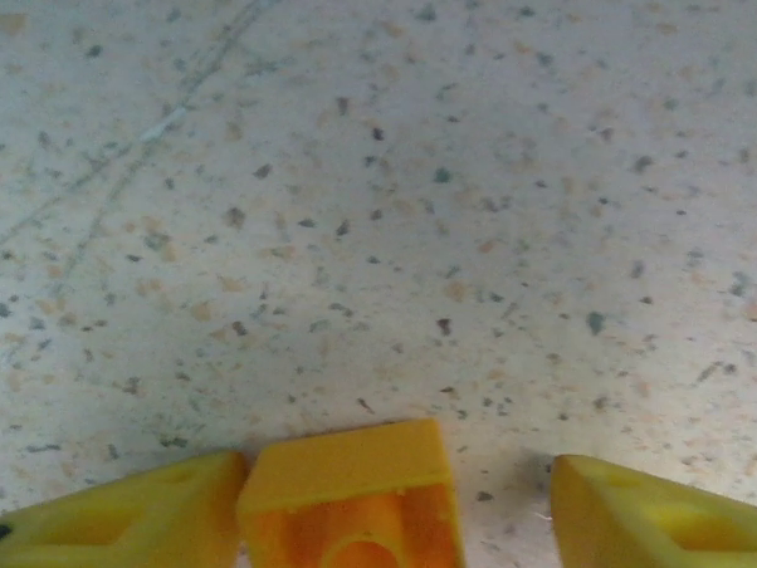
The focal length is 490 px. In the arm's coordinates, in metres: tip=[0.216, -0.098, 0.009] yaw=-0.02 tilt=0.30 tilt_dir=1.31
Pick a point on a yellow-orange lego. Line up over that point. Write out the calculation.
Yellow-orange lego: at (348, 512)
Where the gripper would land: (396, 480)
Gap right in the picture ≈ -0.008 m
Gap up in the picture ≈ 0.005 m (measured parallel to the ground, though from here the point appears below the landing spot)
Picture right, in the arm's axes = (cos(yaw), sin(yaw)) = (cos(-0.02), sin(-0.02)) = (1.000, -0.020)
Picture up, in the arm's axes = (-sin(yaw), cos(yaw)) = (0.020, 1.000)
Move = gap right × picture right + gap up × picture up = -0.008 × (1.000, -0.020) + 0.005 × (0.020, 1.000) = (-0.008, 0.005) m
New position = tip + move = (0.216, -0.098) + (-0.008, 0.005) = (0.208, -0.093) m
Length of the move = √((-0.008)² + 0.005²) = 0.009 m
Lined up before moving (within 0.02 m)? 0.009 < 0.02, so yes
